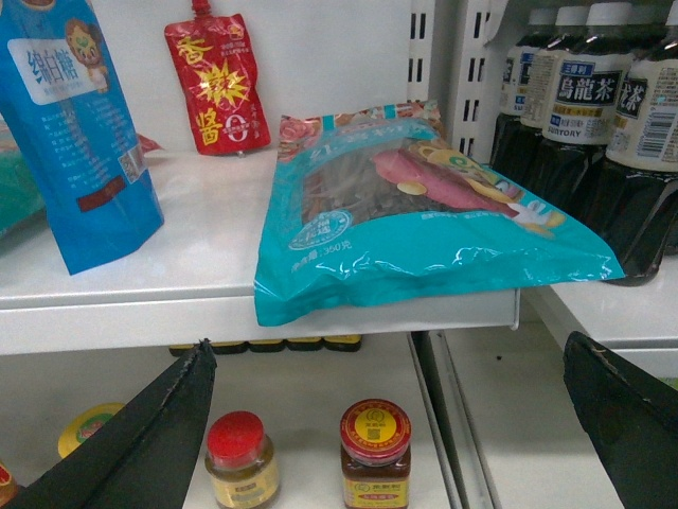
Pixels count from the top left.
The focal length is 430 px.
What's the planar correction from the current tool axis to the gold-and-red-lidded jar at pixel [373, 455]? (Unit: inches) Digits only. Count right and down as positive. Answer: 0.6, 11.1
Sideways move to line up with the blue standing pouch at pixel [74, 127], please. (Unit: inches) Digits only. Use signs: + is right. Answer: -7.0
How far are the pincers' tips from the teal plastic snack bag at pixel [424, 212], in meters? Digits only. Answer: 0.171
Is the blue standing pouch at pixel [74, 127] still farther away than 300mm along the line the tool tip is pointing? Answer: No.
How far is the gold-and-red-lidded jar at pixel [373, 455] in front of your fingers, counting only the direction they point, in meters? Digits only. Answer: 0.172
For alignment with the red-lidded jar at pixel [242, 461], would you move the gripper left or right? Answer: left
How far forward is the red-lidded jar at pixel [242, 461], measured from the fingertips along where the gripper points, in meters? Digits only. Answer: 0.173
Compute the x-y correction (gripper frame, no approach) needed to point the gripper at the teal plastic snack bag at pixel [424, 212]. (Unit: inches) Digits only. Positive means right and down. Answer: 1.5, 1.3
